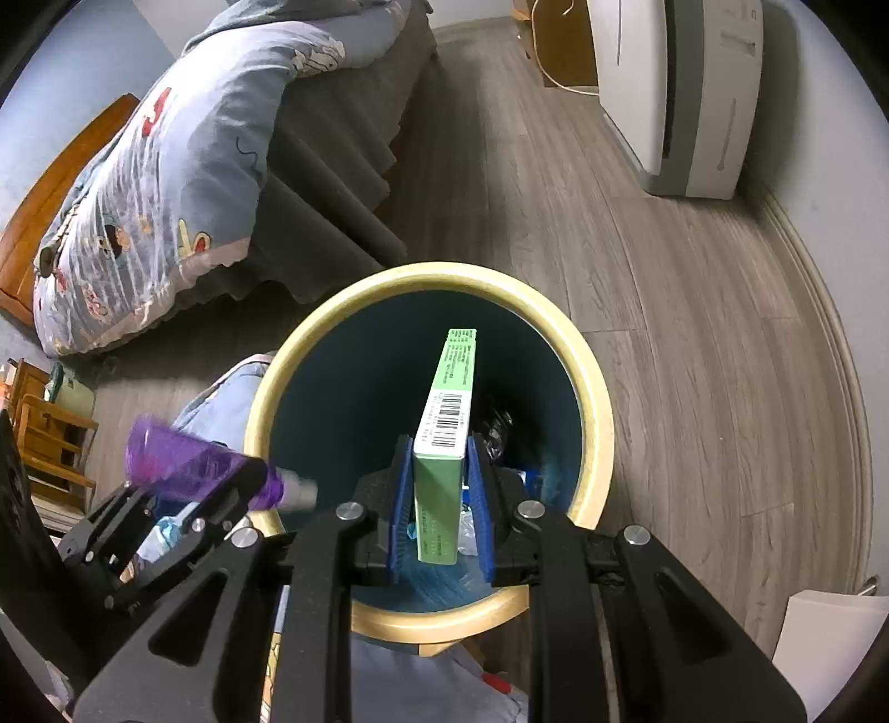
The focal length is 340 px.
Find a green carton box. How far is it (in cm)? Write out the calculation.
Location: (439, 442)
Opposite edges: (414, 442), (465, 447)
Span in the image = √((465 − 414)² + (447 − 442)²) = 51 px
Physical span ≈ 1.8 cm
Distance from the camera = focal length × physical span / span in the image = 340 × 1.8 / 51 = 12.0 cm
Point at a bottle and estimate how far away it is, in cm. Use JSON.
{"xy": [180, 465], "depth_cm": 10.9}
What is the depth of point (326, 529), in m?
0.070
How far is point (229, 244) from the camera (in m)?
0.245
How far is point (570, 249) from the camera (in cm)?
54.0
